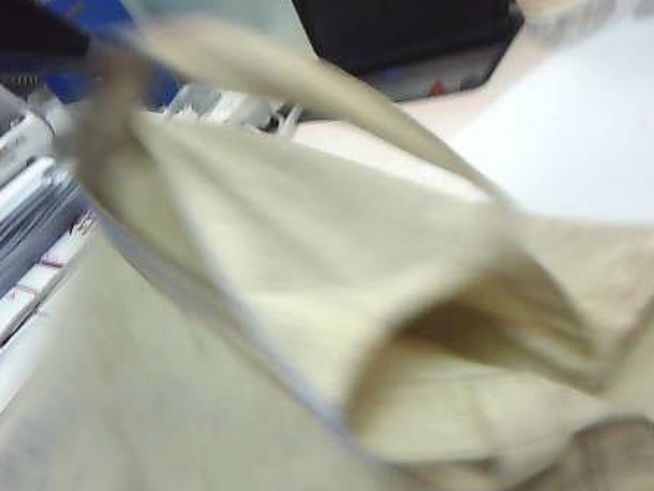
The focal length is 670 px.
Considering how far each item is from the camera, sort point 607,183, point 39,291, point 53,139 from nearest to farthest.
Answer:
point 607,183 < point 39,291 < point 53,139

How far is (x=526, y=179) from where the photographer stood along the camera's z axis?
426 mm

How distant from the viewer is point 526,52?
21.62 inches

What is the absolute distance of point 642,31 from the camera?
485 millimetres

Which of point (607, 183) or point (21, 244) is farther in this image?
point (21, 244)

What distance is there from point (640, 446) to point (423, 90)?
41.0 centimetres

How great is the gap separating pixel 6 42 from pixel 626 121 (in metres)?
0.345

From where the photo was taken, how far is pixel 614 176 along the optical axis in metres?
0.388

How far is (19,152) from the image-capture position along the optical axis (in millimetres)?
788

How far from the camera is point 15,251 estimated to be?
2.265 ft

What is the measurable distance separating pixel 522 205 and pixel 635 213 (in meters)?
0.068

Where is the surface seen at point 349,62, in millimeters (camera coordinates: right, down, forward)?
(24, -196, 734)

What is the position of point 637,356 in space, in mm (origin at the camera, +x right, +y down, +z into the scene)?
(132, 47, 288)

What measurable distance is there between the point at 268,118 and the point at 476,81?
23.4cm

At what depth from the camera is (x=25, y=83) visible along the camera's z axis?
3.204ft

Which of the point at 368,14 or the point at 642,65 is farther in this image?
the point at 368,14

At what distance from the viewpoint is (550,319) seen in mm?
282

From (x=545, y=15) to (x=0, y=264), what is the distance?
0.559 meters

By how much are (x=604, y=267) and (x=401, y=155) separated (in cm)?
22.6

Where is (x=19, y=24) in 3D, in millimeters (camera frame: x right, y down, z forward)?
(-125, -90, 276)

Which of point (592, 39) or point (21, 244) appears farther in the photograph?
point (21, 244)

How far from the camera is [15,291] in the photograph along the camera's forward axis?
0.675m

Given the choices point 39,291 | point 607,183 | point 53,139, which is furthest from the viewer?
point 53,139
